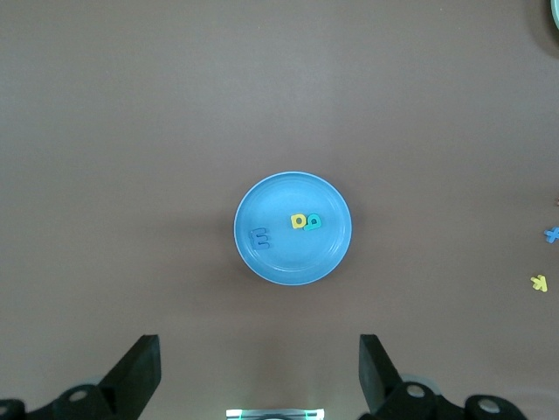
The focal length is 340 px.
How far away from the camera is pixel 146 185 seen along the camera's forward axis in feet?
1.881

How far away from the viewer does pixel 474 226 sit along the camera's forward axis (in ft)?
1.988

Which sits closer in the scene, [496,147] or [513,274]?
[496,147]

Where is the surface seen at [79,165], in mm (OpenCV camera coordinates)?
(-340, -80, 563)

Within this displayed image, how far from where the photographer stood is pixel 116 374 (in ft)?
0.379

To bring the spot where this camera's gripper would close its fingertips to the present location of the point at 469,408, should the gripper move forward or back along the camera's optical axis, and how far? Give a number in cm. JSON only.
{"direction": "back", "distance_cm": 6.7}

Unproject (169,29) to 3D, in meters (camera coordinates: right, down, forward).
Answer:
(-0.177, -0.287, 0.524)

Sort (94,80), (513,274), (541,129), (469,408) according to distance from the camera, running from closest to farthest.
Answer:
(469,408)
(94,80)
(541,129)
(513,274)

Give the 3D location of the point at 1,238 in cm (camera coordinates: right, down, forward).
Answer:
(-48.9, 4.3, 58.5)

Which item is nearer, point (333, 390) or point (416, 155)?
point (416, 155)

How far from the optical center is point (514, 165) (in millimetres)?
585

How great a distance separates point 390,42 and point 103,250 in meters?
0.598

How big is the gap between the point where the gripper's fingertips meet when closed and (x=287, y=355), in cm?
52.8

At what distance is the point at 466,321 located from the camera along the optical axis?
64.5 centimetres

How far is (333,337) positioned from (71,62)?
65.0 centimetres

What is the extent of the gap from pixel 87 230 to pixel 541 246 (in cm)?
81.9

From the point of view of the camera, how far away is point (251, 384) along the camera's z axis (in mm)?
660

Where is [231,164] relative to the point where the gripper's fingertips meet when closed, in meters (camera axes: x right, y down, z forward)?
(-0.076, -0.144, 0.406)

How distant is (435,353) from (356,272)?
0.236 metres

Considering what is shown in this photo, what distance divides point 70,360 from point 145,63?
55.8 centimetres

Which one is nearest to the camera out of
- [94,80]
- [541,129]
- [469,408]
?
[469,408]

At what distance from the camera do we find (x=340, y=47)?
0.537 metres

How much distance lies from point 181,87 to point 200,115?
0.052 metres

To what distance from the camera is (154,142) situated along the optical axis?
55.9 centimetres

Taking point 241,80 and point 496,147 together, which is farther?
point 496,147

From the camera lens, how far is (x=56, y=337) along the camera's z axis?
0.627 meters

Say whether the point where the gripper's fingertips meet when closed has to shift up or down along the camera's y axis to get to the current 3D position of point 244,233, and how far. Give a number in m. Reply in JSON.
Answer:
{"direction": "up", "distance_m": 0.029}
